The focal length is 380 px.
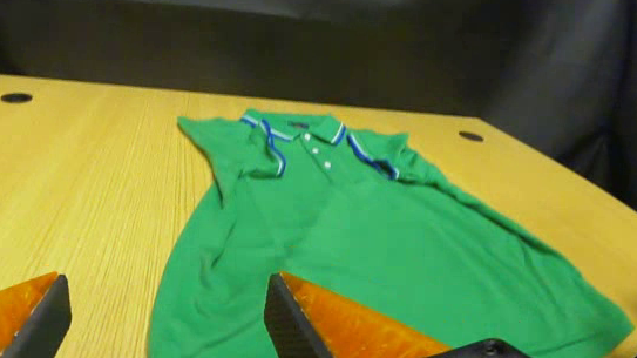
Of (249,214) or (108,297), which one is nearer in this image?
(108,297)

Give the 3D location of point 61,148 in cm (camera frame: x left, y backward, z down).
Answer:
(29.6, -36.4, -2.9)

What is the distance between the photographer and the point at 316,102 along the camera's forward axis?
72.1 cm

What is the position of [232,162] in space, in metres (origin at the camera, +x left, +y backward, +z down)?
(0.100, -0.433, -0.022)

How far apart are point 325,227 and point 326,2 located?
0.465 meters

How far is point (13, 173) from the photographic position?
0.296 metres

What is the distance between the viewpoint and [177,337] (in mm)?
231

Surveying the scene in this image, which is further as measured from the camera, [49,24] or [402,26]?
[402,26]

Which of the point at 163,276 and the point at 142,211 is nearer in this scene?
the point at 163,276

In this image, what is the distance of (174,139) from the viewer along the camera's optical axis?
0.463m

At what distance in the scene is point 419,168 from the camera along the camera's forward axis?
50.6 cm

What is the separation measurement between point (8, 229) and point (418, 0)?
759 millimetres

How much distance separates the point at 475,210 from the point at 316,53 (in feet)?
1.390

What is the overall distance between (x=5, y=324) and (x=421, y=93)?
80.8cm

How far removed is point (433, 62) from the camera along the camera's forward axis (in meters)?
0.745

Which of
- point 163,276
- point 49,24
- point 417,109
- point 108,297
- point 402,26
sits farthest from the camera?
point 417,109

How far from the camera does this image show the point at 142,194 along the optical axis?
13.79 inches

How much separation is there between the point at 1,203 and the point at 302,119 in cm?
45.5

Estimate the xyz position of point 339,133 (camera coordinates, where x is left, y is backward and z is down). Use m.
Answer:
(-0.033, -0.574, -0.077)

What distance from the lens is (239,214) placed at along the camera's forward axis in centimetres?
36.3

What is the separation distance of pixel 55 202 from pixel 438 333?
37.1 centimetres

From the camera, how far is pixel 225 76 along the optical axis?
63.7 cm

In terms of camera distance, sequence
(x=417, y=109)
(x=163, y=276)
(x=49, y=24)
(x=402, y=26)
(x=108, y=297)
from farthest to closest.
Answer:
(x=417, y=109)
(x=402, y=26)
(x=49, y=24)
(x=163, y=276)
(x=108, y=297)
